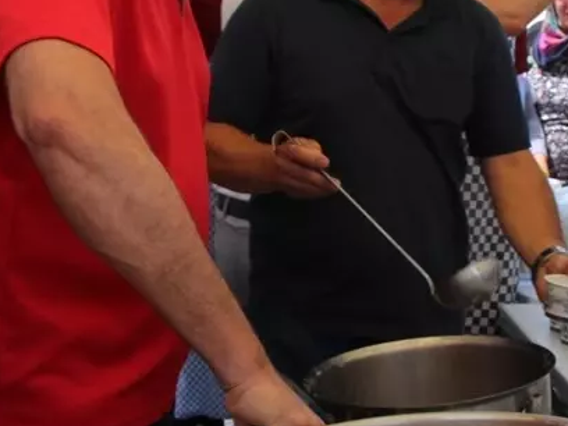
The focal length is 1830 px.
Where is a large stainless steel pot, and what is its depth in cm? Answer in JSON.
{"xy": [433, 379], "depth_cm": 259.7}
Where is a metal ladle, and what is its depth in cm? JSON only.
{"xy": [455, 284], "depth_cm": 279.3}
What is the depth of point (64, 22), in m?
1.997
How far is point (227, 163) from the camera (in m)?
2.808
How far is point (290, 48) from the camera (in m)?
2.902
